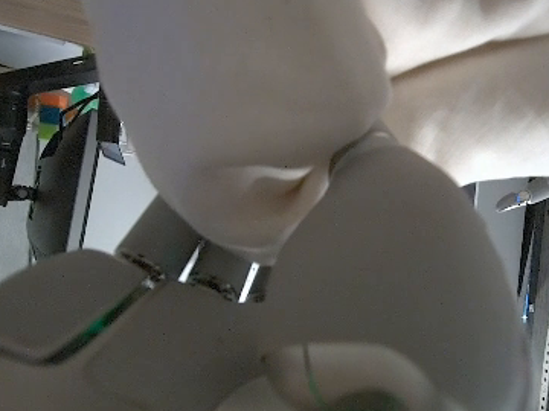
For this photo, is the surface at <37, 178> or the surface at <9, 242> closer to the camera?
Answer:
the surface at <37, 178>
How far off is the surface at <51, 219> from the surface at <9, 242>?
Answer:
129.3 centimeters
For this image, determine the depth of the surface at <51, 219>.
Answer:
83.8 centimeters
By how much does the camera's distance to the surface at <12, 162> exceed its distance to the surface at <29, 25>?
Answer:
28.4 centimeters
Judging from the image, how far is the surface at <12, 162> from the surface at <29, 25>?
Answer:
38.5 centimeters
